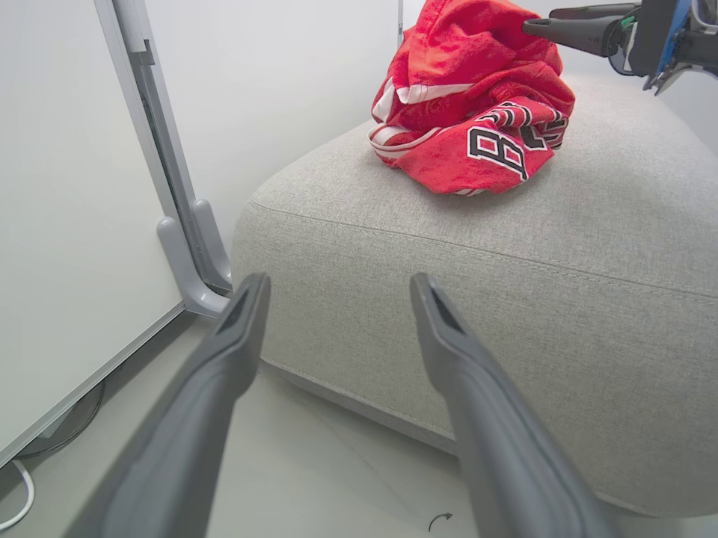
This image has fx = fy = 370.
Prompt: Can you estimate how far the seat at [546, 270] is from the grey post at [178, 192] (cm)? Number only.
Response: 59

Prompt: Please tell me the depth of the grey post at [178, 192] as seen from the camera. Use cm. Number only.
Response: 63

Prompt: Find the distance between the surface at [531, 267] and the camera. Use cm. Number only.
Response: 29

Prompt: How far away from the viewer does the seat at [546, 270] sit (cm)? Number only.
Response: 28

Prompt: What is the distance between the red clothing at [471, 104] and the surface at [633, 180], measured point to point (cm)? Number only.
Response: 17

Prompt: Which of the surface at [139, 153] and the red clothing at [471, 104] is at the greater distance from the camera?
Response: surface at [139, 153]

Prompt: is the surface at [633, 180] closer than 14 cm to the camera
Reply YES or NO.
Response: NO.

